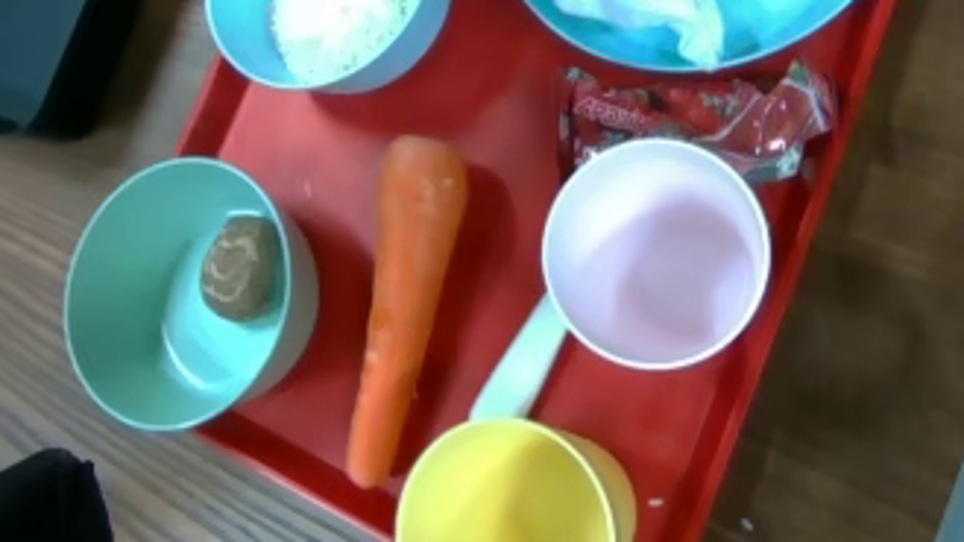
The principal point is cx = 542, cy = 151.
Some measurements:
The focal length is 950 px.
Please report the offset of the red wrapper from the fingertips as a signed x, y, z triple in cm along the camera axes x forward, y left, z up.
27.5, -8.1, 4.6

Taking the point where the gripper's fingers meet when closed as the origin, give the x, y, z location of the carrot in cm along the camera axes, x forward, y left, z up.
30.3, 4.9, 2.7

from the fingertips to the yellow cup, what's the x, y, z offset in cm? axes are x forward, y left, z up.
28.0, 1.1, -11.0

